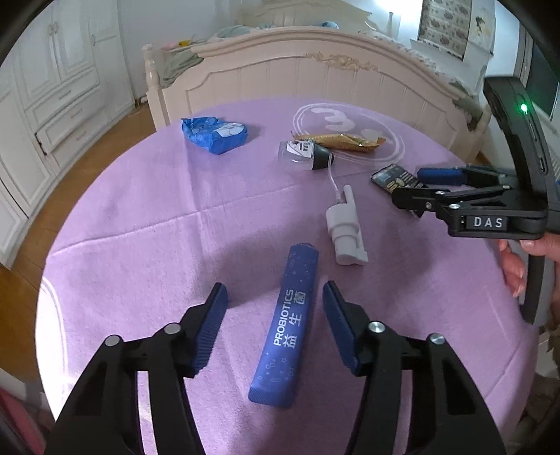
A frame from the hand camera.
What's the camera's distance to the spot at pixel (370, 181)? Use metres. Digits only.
0.191
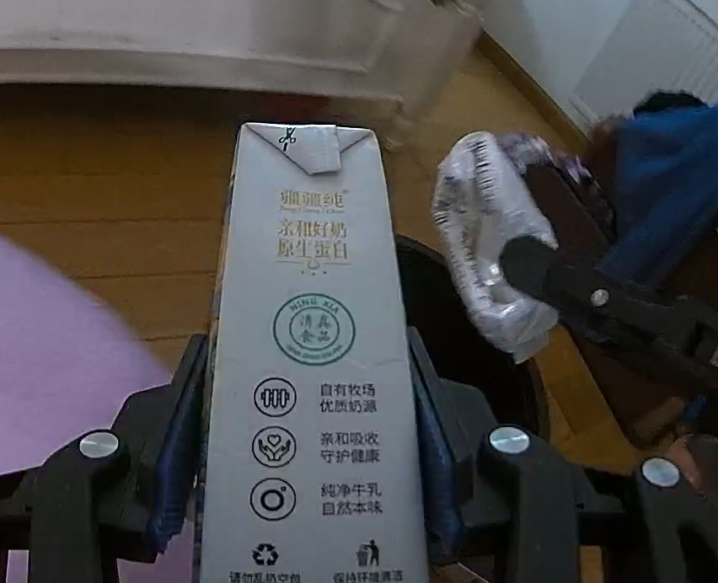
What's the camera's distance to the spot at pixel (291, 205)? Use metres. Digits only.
0.120
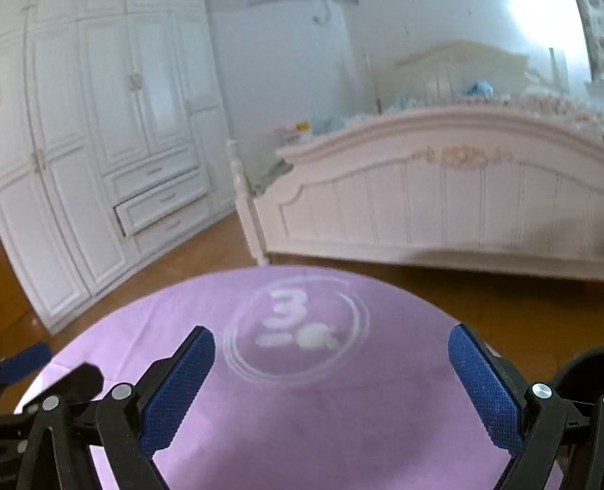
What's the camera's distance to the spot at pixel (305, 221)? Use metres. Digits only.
1.252
